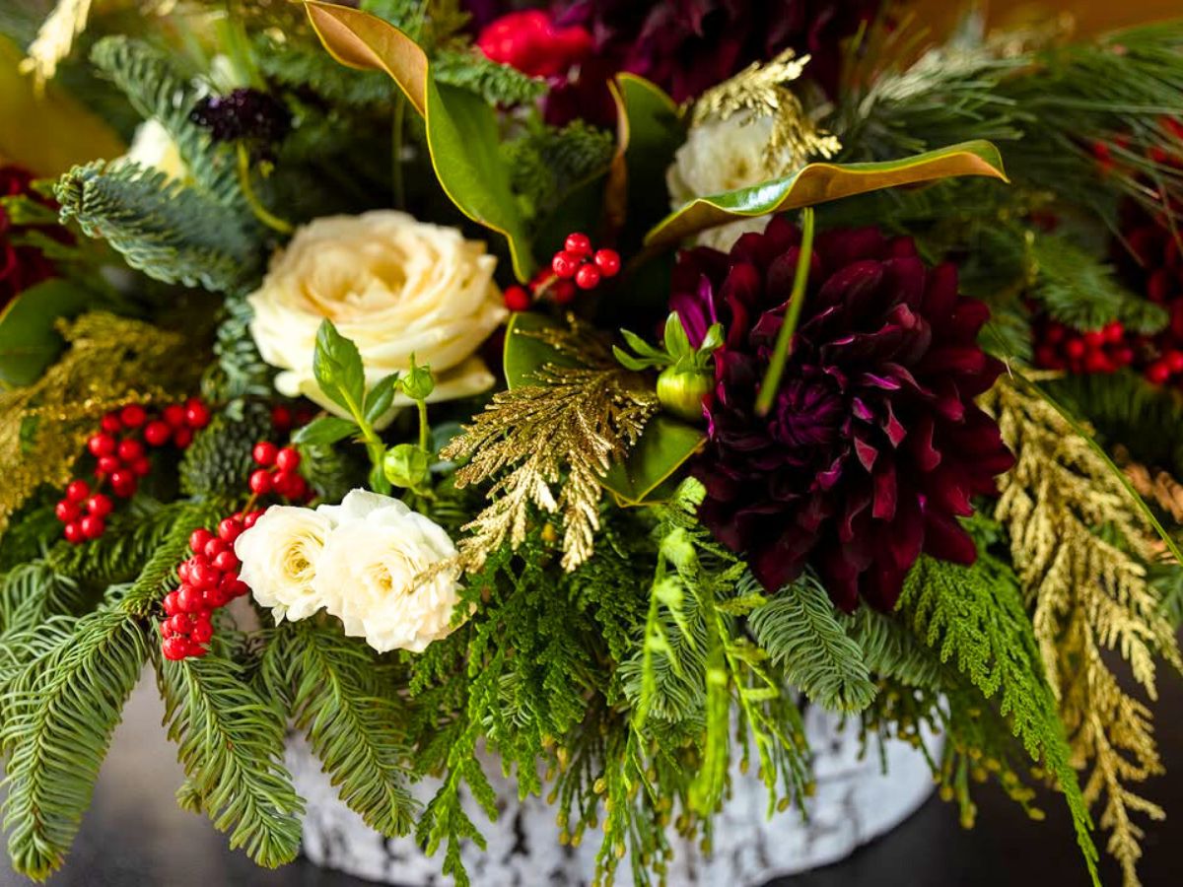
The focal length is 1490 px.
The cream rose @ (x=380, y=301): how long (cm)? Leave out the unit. 9.0
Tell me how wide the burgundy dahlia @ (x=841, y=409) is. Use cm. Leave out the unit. 12.0
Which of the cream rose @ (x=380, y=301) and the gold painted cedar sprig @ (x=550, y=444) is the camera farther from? cream rose
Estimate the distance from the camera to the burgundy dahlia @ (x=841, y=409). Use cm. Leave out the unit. 44.3
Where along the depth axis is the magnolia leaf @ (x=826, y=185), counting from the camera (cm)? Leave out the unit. 44.4
